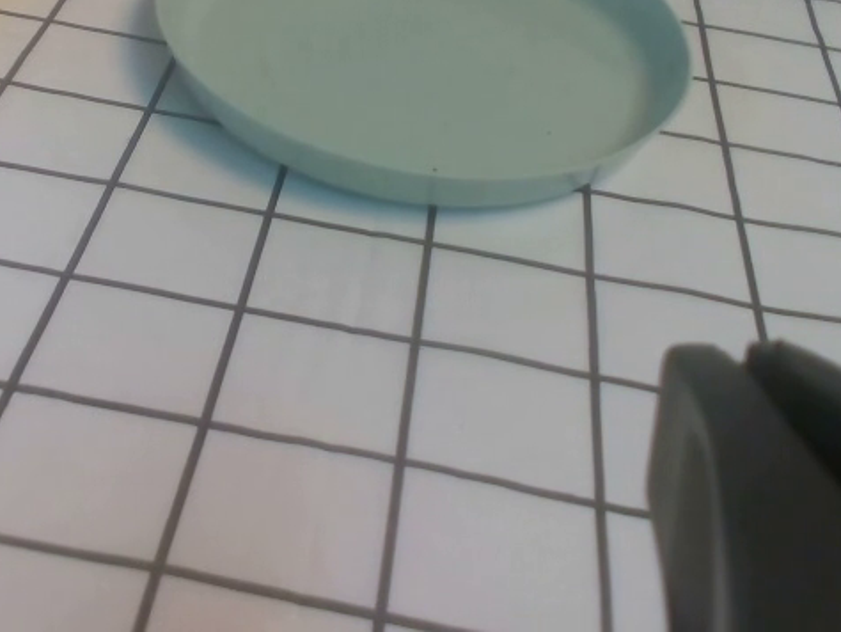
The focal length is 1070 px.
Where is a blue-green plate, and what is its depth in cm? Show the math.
Position in the image: (407, 45)
Edge pixels: (156, 2), (684, 93)
Size in pixels = sqrt((684 - 156)**2 + (93 - 2)**2) = 536 px
Actual size ~ 18.7 cm
Distance = focal length * actual size / size in pixels = 1070 * 18.7 / 536 = 37.3 cm
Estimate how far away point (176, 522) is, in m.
0.250
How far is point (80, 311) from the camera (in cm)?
30.0
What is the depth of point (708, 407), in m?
0.103
